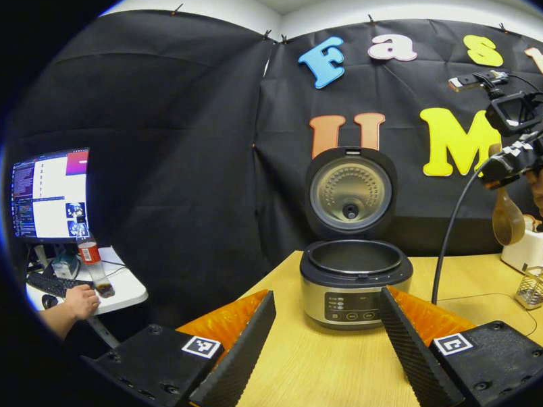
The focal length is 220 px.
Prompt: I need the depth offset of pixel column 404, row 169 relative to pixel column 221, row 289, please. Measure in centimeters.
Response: -27.2

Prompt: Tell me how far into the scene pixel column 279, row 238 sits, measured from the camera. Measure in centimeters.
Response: 97.5

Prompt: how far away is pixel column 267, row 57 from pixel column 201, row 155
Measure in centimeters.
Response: 74.6

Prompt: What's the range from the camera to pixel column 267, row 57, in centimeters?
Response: 95.8

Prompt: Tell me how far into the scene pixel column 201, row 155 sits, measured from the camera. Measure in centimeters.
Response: 84.7

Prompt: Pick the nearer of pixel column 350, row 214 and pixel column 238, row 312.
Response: pixel column 238, row 312

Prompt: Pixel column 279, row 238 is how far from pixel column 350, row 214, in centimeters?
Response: 53.8

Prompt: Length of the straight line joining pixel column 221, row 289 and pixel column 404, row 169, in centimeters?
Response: 95.8

